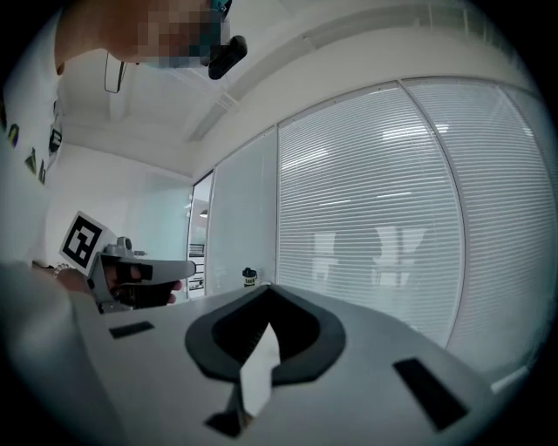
distance the surface at column 299, row 238 to the surface at column 371, row 227 (cm):
43.7
further back: the surface at column 314, row 197 or the surface at column 161, row 200:
surface at column 161, row 200
estimated depth of the surface at column 165, row 181 (cm):
201.7
measured distance the surface at column 161, row 200 to the surface at column 314, row 197 (cm):
264.4
the surface at column 183, row 164 depth from viewpoint (cm):
233.9
the surface at column 299, row 238 depth (from camera) (cm):
85.7
the surface at column 165, row 181 to the surface at column 183, row 164 straight line (cm):
57.9
closer: the surface at column 371, row 227 or the surface at column 316, row 159:
surface at column 371, row 227
